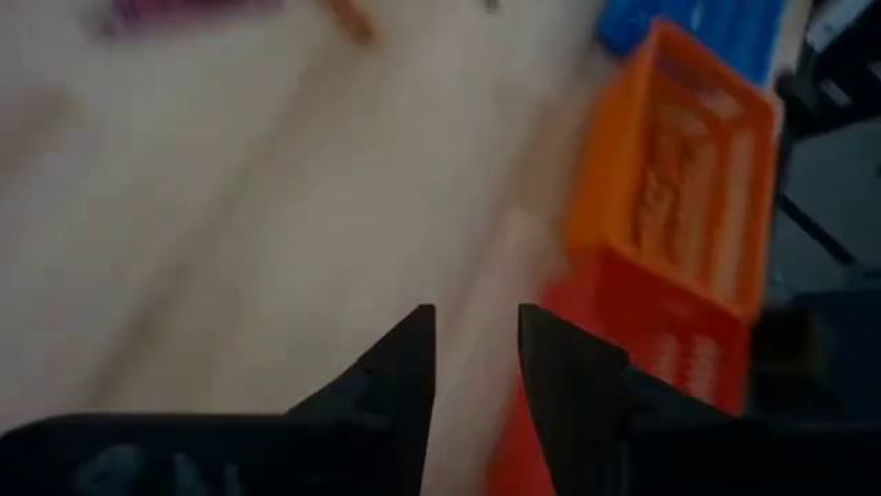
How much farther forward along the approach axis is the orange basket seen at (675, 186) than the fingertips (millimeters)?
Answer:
220 millimeters
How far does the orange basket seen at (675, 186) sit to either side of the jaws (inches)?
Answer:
6.1 inches to the right
